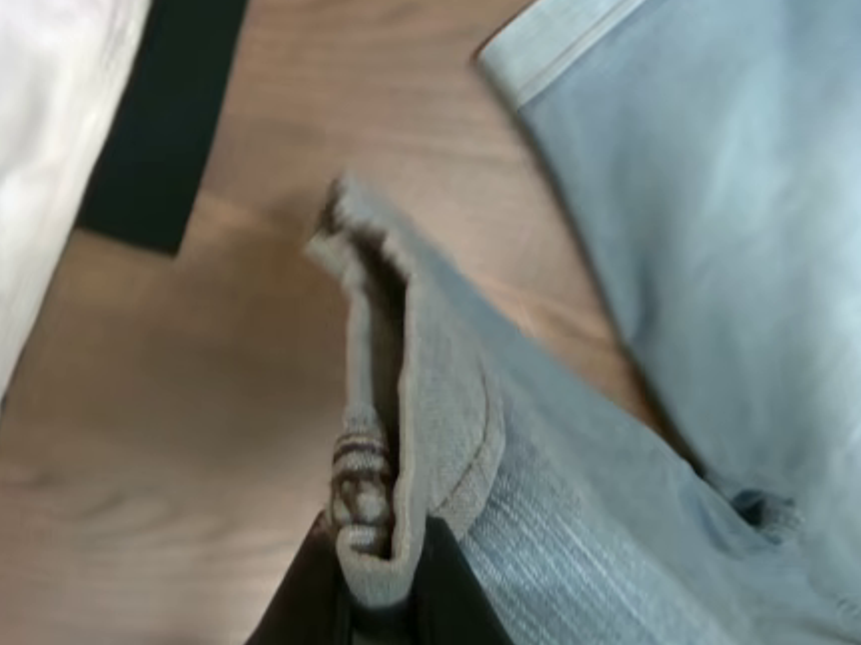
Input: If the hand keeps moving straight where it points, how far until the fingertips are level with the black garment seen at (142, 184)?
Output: 24.3 cm
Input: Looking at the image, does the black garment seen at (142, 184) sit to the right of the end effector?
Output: no
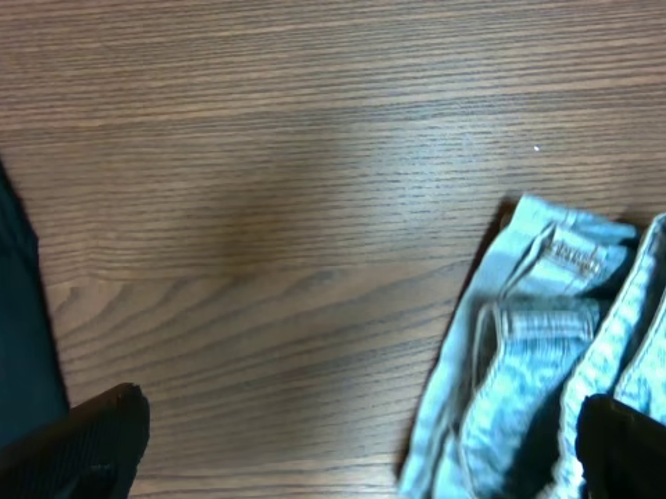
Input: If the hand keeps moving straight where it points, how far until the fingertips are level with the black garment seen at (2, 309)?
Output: 14.2 cm
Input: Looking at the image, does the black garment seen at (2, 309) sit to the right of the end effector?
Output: no
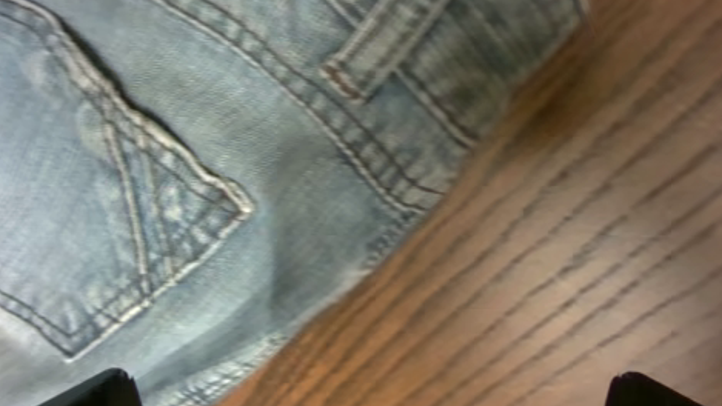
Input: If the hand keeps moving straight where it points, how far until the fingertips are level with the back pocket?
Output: 8.1 cm
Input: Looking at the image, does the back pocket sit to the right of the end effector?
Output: no
